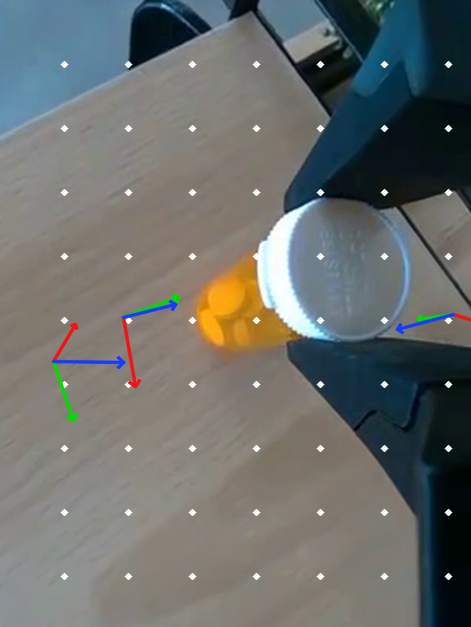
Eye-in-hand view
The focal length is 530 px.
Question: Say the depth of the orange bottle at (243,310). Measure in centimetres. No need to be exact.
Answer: 13

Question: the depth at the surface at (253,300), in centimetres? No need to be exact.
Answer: 13

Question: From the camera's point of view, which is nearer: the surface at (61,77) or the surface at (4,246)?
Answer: surface at (4,246)

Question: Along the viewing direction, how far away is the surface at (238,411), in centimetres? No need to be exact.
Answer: 14

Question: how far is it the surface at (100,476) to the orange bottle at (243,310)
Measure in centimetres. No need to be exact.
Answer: 6

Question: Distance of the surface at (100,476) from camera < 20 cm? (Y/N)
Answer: Y

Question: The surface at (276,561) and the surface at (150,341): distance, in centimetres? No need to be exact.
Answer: 7

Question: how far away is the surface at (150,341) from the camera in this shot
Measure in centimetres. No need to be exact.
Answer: 14

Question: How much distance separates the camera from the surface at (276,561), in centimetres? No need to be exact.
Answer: 14

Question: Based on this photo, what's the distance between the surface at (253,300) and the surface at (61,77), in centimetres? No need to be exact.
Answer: 126

